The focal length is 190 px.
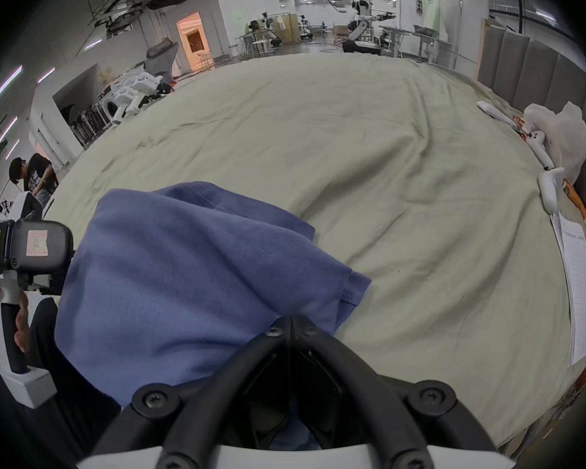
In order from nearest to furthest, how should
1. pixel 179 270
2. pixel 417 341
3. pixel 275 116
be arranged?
pixel 417 341, pixel 179 270, pixel 275 116

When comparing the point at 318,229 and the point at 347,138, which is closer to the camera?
the point at 318,229

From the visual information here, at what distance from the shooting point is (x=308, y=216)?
0.479 feet

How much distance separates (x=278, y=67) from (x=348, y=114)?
1.467 ft

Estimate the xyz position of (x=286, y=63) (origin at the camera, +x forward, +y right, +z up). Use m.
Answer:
(0.486, -0.024, 0.566)

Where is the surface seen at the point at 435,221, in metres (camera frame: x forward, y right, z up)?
(0.129, 0.113, 0.010)

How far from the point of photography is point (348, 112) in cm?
22.9

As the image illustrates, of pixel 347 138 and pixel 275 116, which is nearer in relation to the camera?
pixel 347 138

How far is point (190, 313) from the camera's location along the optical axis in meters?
0.10

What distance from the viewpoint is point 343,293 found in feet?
0.38

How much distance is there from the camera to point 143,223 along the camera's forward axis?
11.2 centimetres

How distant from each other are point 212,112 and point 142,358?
0.38 m

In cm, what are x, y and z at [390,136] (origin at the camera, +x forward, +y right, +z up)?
(18.9, 11.2, 11.3)

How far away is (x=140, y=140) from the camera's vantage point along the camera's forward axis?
1.025 ft

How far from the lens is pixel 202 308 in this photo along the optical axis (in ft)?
0.35

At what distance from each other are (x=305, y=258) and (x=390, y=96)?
0.33m

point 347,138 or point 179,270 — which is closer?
point 179,270

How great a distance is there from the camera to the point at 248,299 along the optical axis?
115 millimetres

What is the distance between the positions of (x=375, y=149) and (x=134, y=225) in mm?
226

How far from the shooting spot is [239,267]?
115 millimetres

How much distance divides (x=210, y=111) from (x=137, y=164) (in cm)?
16.5

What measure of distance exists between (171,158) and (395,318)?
0.31 m

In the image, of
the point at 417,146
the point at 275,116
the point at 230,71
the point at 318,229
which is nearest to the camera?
the point at 318,229
